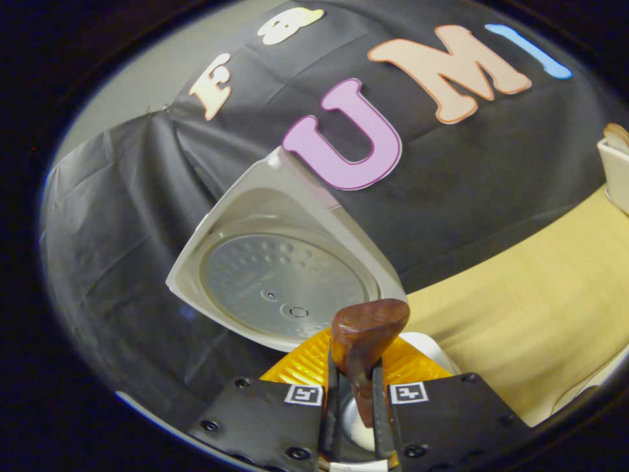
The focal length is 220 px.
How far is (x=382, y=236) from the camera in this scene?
528 millimetres

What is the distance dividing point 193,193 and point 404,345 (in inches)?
25.47

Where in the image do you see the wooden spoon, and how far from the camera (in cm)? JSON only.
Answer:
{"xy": [364, 341], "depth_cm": 7.6}

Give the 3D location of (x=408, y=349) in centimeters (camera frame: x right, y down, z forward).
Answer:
(5.0, 7.4, 9.4)

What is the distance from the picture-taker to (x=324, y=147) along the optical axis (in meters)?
0.492

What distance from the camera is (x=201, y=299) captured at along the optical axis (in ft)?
0.709

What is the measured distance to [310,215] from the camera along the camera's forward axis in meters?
0.140

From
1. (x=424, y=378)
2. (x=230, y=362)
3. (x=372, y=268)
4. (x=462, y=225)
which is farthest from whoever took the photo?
(x=230, y=362)

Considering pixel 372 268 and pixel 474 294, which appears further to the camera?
pixel 474 294

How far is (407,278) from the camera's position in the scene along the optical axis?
22.18 inches

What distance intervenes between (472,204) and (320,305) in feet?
1.537

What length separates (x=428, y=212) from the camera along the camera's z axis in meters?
0.467

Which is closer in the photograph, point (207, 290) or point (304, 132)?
point (207, 290)

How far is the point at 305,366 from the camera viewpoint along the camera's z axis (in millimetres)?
87

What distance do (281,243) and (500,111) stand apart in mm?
563

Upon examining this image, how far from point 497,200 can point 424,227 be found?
21.8 centimetres

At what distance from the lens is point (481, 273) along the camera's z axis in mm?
349

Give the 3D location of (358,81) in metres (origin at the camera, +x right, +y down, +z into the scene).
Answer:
(0.080, -0.423, 0.366)
